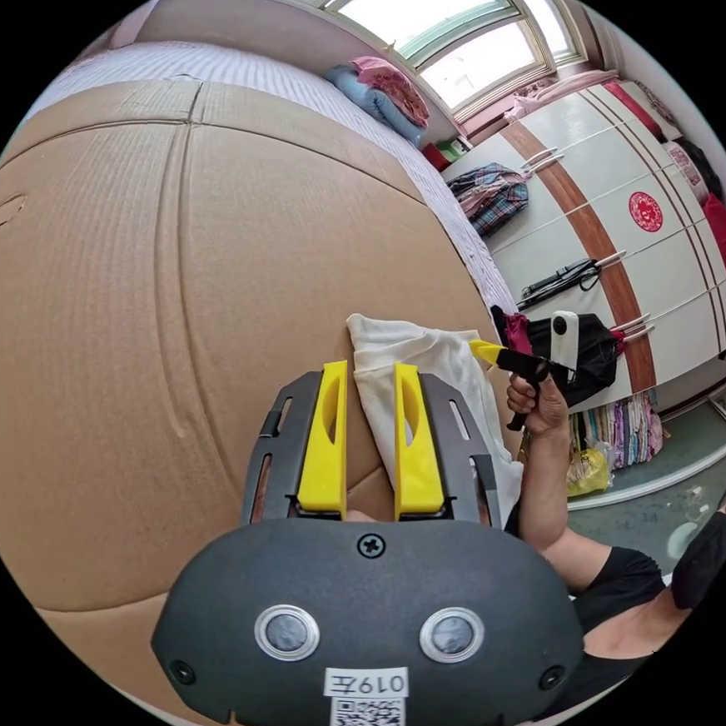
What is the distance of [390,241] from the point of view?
1.552 feet

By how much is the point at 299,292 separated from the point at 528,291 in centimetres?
256.5

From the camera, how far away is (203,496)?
0.145 meters

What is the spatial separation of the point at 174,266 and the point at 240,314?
9.0cm

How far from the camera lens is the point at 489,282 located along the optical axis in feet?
3.713

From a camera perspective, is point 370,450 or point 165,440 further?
point 370,450

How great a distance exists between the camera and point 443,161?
2.210 meters

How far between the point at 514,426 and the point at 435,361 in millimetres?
254

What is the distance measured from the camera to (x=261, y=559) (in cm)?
4.2

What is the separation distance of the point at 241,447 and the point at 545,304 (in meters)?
2.716

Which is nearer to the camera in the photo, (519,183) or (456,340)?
(456,340)

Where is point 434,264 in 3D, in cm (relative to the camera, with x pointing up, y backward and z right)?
(26.8, -58.8, 19.3)

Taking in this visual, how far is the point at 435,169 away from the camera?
1484mm

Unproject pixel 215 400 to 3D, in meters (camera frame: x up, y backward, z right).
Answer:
(-0.032, -0.178, -0.128)

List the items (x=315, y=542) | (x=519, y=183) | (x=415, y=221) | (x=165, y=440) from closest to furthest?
(x=315, y=542) < (x=165, y=440) < (x=415, y=221) < (x=519, y=183)

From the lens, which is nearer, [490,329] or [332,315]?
[332,315]

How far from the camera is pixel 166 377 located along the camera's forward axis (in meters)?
0.156

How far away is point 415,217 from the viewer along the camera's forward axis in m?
0.644

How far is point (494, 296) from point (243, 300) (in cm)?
118.5

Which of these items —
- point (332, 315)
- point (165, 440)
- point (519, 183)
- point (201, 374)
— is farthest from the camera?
point (519, 183)

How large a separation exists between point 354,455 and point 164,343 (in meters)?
0.221

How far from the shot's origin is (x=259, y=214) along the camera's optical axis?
0.874 feet

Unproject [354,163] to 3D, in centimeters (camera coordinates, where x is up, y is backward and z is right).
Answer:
(55.7, -51.8, -2.6)
